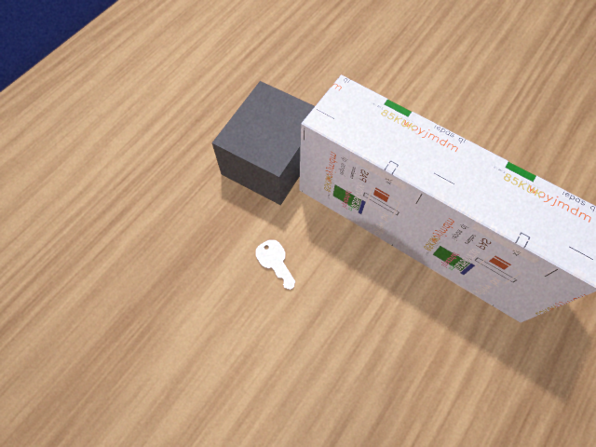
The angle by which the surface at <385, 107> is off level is 0°.
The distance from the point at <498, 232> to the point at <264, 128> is 160 mm.
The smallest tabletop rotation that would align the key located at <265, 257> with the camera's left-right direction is 58°.
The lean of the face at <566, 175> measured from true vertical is 90°.
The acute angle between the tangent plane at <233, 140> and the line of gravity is 90°.
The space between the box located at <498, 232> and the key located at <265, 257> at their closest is 43 mm.
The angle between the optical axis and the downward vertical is 24°.
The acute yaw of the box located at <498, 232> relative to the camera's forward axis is 57°.
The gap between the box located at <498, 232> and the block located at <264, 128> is 6 mm.
